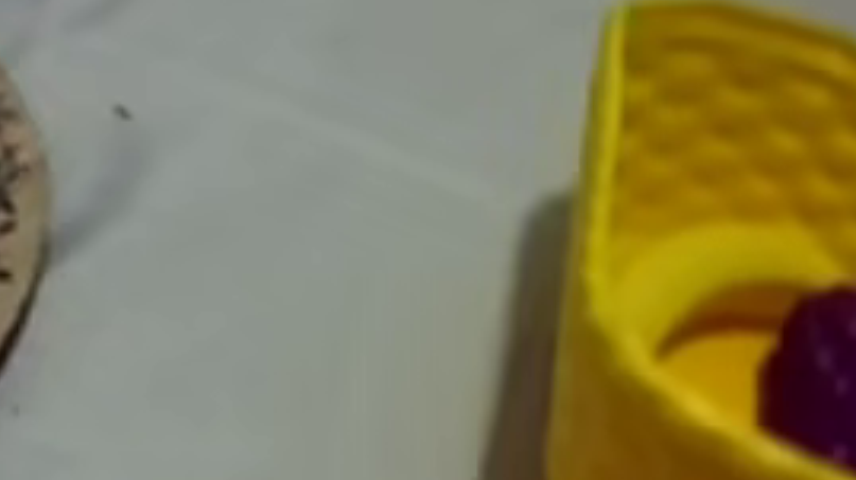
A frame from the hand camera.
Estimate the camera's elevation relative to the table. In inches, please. 11.6
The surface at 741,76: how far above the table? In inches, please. 3.1
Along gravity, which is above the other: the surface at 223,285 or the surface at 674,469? surface at 674,469
